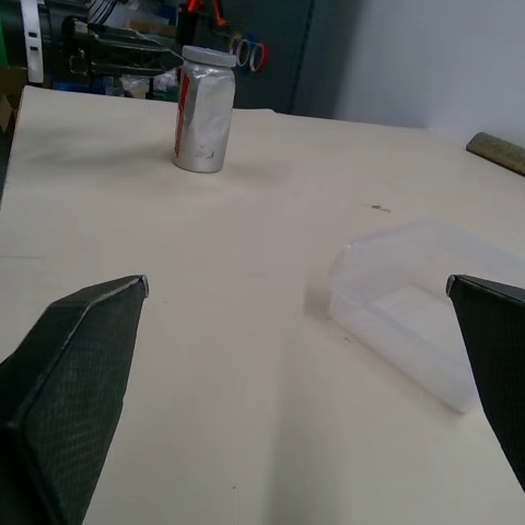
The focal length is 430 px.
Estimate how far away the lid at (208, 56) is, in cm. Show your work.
True span ≈ 4.9 cm
Opposite edges: (183, 51), (236, 62)
Span in pixels = √((236 − 183)² + (62 − 51)²) = 54 px
Distance = focal length × true span ÷ span in pixels = 430 × 4.9 ÷ 54 = 39.0 cm
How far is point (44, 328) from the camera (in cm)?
6.7
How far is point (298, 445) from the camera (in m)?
0.188
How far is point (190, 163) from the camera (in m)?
0.451
